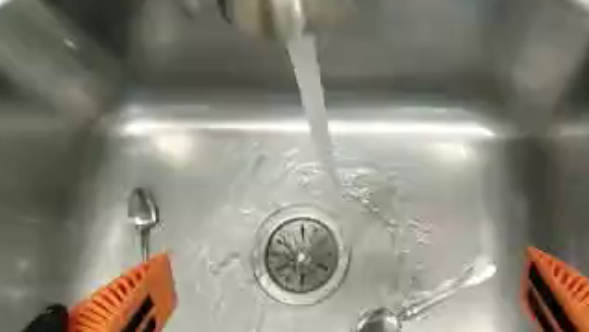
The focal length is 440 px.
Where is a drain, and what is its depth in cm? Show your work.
Pixel: (300, 255)
Edge pixels: (300, 206), (300, 305)
Apparent size = 305 - 206 = 99 px
Real size ≈ 11.0 cm
Distance = focal length · real size / apparent size = 440 · 11.0 / 99 = 48.9 cm
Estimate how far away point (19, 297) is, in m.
0.414
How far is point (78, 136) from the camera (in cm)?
50.1
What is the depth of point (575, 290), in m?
0.146
